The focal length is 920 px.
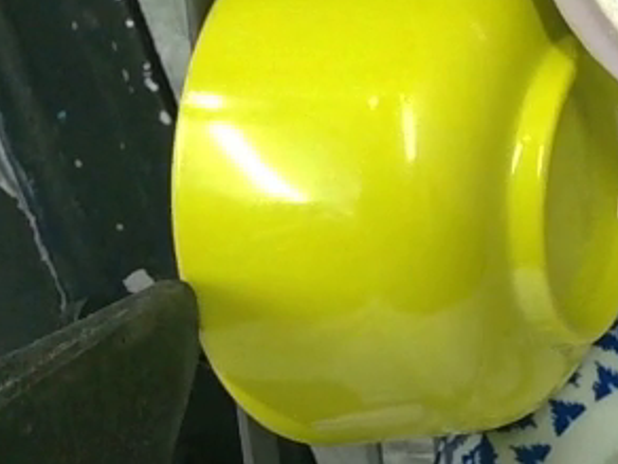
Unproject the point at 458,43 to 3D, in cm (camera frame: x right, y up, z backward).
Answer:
(2.4, 3.0, -14.3)

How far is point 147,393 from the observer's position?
0.14 m

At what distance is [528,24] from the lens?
14.8 centimetres

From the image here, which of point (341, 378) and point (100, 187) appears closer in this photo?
point (341, 378)

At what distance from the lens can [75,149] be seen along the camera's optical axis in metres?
0.32

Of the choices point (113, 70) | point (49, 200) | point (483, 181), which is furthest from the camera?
point (49, 200)

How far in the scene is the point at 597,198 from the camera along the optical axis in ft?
0.57

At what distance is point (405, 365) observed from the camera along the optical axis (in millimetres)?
153

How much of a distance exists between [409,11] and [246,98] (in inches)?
1.13

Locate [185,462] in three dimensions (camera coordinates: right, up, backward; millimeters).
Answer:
(-39, -77, -326)

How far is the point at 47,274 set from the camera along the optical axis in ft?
1.09

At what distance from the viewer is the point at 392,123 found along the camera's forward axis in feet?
0.46

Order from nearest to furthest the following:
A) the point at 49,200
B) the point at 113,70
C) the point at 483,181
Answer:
the point at 483,181 → the point at 113,70 → the point at 49,200

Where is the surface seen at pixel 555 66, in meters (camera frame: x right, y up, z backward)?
(0.041, 0.028, -0.148)

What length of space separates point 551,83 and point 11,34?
21.4 cm

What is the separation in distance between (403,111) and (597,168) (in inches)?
2.04

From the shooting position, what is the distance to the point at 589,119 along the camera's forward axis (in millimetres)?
161

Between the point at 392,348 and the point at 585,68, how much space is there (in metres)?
0.06

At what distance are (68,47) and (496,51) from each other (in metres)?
0.19

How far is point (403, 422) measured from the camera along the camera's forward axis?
0.17m

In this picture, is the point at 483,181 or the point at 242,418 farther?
the point at 242,418

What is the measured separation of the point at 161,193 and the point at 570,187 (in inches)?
6.92

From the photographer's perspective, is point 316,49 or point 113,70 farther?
point 113,70
